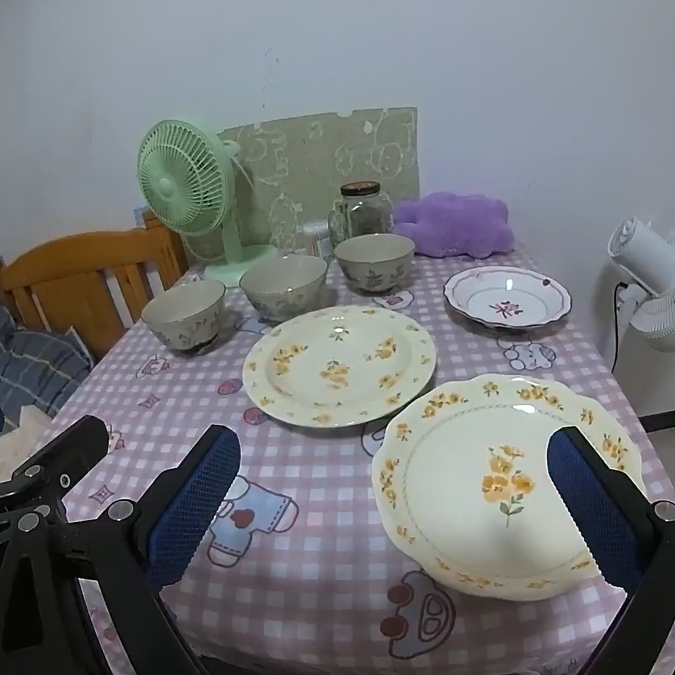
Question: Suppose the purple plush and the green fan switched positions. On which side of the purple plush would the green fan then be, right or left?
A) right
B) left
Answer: A

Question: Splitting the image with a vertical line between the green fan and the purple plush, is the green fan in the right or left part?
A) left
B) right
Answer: A

